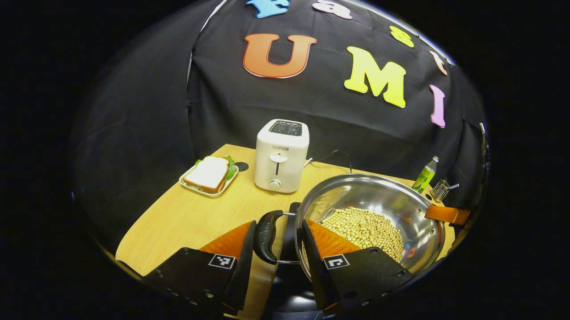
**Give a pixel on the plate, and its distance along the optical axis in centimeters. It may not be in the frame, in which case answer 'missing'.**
(215, 195), 28 cm

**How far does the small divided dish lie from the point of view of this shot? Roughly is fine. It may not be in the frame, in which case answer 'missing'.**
missing

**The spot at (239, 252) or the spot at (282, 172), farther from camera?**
the spot at (282, 172)

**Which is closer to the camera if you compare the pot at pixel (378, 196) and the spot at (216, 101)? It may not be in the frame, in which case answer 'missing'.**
the pot at pixel (378, 196)

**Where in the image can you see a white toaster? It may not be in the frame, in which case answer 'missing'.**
(281, 156)

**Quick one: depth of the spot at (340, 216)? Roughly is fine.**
20 cm

